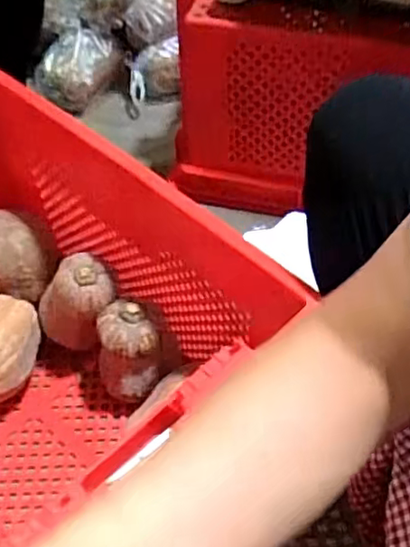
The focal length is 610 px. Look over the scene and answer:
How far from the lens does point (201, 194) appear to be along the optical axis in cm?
107.0

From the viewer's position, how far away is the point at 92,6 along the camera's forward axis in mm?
1174

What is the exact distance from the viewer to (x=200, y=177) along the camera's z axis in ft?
3.42

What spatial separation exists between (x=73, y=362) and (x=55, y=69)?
0.62m

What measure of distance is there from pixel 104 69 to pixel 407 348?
1.10m

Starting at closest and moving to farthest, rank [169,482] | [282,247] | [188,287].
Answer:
1. [169,482]
2. [188,287]
3. [282,247]

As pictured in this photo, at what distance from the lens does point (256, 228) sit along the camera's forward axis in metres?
1.02

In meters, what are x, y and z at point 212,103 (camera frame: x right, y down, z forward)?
(0.014, -0.268, 0.986)

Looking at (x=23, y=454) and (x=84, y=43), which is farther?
(x=84, y=43)

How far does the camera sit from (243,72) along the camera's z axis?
88.7cm

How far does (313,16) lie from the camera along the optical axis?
31.83 inches

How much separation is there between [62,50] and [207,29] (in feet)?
1.49

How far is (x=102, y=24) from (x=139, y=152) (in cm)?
26.5

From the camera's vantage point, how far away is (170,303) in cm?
79.6

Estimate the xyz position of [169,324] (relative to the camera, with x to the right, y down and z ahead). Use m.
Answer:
(-0.047, 0.070, 0.830)

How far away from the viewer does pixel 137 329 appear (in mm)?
741

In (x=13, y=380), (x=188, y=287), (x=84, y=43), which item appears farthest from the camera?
(x=84, y=43)

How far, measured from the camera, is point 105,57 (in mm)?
1252

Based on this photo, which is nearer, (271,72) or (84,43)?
(271,72)

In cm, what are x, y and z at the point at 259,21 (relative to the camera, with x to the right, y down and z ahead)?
(7.5, -33.8, 84.0)

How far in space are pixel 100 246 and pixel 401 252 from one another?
0.61m

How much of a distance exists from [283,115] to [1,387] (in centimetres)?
54.9

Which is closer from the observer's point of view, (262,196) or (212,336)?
(212,336)
